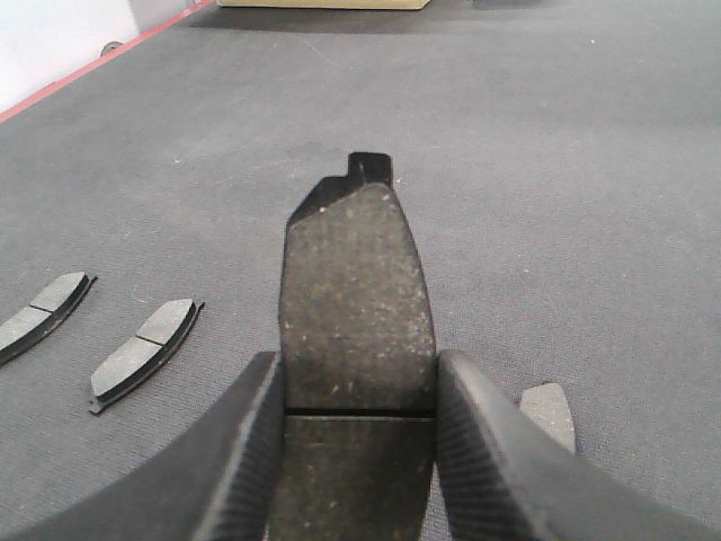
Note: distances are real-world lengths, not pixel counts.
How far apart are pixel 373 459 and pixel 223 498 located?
5.4cm

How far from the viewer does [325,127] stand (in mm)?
700

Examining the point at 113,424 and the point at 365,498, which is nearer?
the point at 365,498

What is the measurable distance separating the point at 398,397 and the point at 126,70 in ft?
3.282

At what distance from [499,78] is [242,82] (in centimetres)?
38.1

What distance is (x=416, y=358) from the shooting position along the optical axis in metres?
0.120

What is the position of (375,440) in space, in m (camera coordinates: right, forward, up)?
(0.004, 0.119, -0.040)

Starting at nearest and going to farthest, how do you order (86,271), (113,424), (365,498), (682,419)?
1. (365,498)
2. (682,419)
3. (113,424)
4. (86,271)

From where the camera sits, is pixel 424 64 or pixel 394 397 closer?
pixel 394 397

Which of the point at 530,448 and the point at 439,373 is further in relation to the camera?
the point at 439,373

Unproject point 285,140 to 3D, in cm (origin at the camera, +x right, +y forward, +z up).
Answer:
(-9.0, 68.8, 13.8)

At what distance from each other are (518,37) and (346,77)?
0.271m

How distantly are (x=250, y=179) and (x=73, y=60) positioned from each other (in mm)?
618

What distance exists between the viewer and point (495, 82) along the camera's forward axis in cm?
73.7

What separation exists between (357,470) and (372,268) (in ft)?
0.141

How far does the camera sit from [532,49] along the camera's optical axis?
808 millimetres

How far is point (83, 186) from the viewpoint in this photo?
0.665 metres

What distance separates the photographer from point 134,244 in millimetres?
560

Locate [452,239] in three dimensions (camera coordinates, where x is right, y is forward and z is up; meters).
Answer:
(0.084, 0.499, 0.011)

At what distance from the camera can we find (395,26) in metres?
0.959

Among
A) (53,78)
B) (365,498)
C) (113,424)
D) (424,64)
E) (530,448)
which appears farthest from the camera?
(53,78)

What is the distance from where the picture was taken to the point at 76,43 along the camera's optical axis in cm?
102.0

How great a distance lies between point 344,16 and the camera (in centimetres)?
104.2
